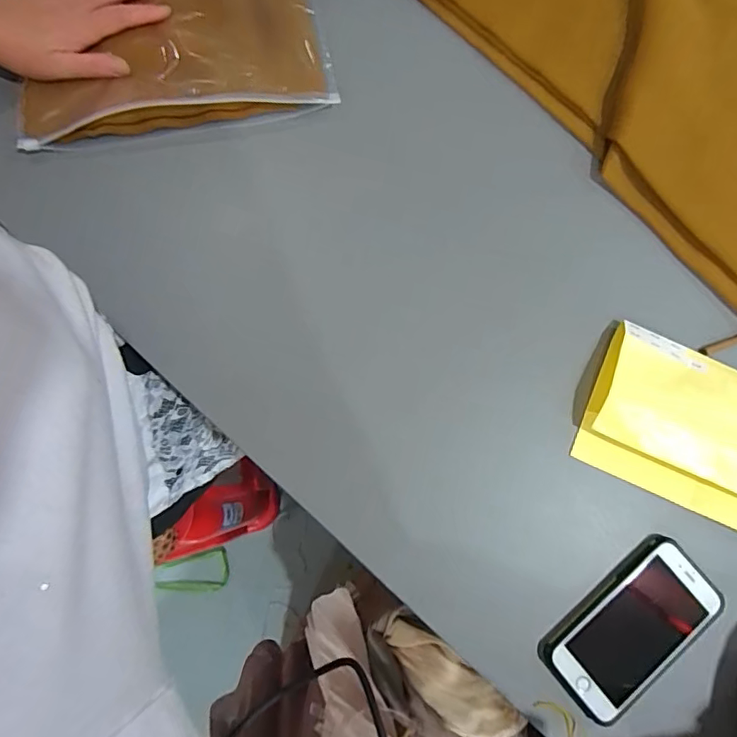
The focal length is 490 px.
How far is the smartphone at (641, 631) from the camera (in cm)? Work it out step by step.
Opposite edges: (566, 693), (697, 567)
Physical size across the view ≈ 14.3 cm
Apparent size = √((697 - 566)² + (693 - 567)²) = 182 px
Depth = focal length × physical size / apparent size = 490 × 14.3 / 182 = 38.5 cm
